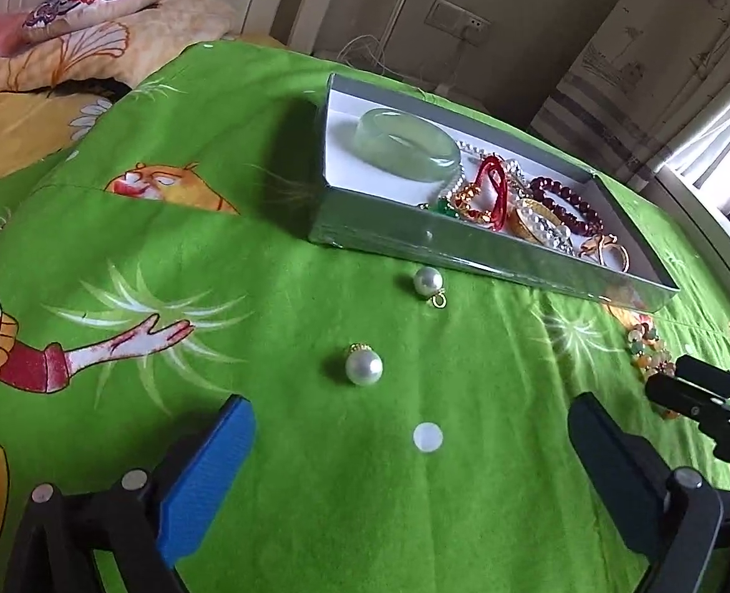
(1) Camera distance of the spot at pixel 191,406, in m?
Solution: Maybe 0.117 m.
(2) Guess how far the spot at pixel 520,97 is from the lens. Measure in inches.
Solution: The camera is 39.5 in from the spot at pixel 520,97.
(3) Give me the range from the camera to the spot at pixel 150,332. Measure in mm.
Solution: I'd estimate 127 mm.
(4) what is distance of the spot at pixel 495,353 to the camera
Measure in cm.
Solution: Around 17.4 cm.
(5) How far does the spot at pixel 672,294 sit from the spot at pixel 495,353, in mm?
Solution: 197 mm or so.
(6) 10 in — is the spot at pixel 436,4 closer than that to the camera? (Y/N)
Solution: N
